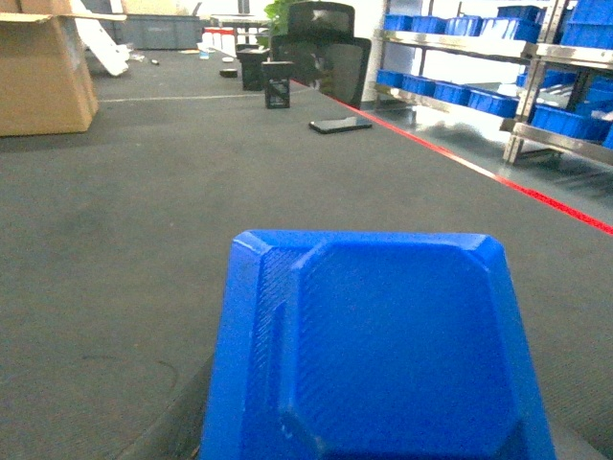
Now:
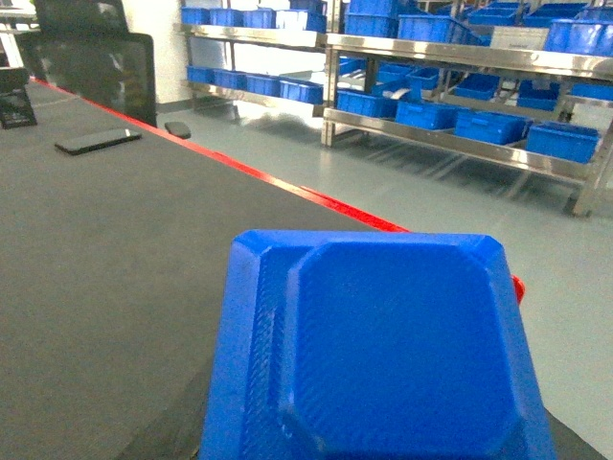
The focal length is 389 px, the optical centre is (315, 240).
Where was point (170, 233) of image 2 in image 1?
[415, 205]
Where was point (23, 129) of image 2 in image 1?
[281, 110]
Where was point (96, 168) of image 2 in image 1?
[341, 146]
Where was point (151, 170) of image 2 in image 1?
[386, 154]
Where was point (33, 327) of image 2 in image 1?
hidden
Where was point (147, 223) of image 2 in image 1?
[394, 194]
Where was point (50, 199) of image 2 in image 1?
[315, 165]
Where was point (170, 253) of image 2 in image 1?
[419, 220]
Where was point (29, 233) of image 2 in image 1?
[309, 186]
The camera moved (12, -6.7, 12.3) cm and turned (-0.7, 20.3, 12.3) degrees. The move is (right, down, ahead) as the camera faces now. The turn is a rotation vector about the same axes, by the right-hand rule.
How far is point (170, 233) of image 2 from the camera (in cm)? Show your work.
Match in image 1: (415, 205)
Lens distortion: small
With the camera's turn undone = (415, 205) rotated by (0.7, -20.3, -12.3) degrees = (266, 196)
Disparity in x = 266 − 170 = 96 px
Pixels from centre = 266 − 315 = -49 px
Depth = (focal length × move right − pixels from centre × move ahead) / disparity = (389 × 12 − (-49) × 12.3) / 96 = (4668 − (-602.7)) / 96 = 5270.7 / 96 = 54.9 cm
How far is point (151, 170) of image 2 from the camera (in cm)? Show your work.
Match in image 1: (386, 154)
Lens distortion: small
With the camera's turn undone = (386, 154) rotated by (0.7, -20.3, -12.3) degrees = (227, 150)
Disparity in x = 227 − 151 = 76 px
Pixels from centre = 227 − 315 = -88 px
Depth = (focal length × move right − pixels from centre × move ahead) / disparity = (389 × 12 − (-88) × 12.3) / 76 = (4668 − (-1082.4)) / 76 = 5750.4 / 76 = 75.7 cm
